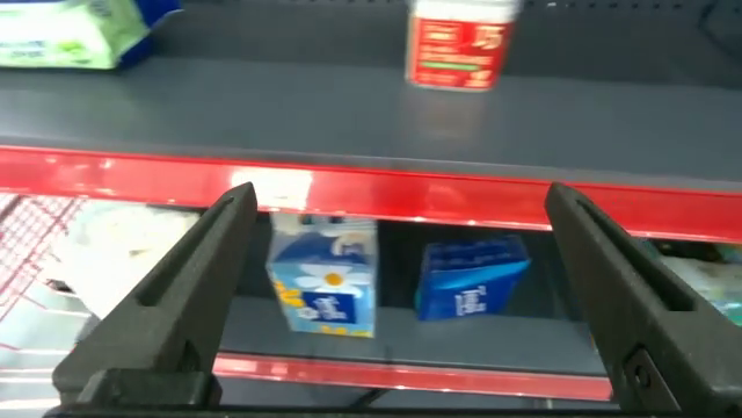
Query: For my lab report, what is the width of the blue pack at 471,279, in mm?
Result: 160 millimeters
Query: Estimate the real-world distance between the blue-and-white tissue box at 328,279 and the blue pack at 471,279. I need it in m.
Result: 0.213 meters
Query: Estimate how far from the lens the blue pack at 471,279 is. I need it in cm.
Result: 56.7 centimeters
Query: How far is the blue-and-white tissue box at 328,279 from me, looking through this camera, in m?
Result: 0.513 meters
